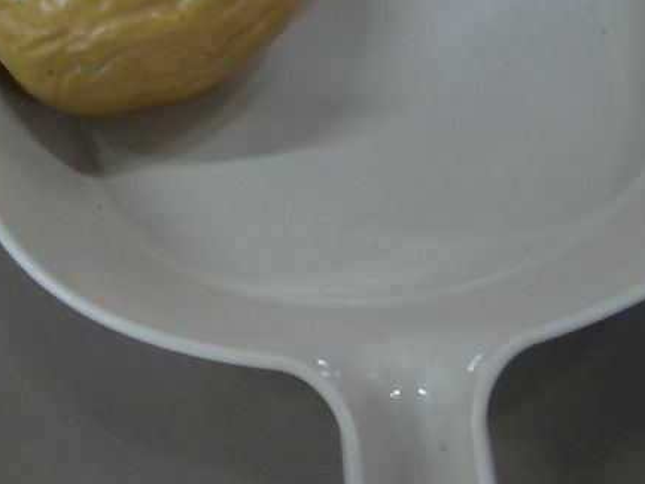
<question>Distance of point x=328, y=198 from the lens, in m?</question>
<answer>Roughly 0.211 m.</answer>
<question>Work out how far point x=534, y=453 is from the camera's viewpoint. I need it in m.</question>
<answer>Somewhere near 0.201 m.</answer>
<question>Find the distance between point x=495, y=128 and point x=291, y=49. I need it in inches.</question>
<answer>~2.6 in</answer>
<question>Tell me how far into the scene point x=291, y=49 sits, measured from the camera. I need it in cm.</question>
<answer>Looks like 21.6 cm.</answer>
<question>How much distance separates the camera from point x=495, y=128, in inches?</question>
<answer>Somewhere near 8.2 in.</answer>
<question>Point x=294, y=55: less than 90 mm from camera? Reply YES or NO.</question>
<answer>NO</answer>
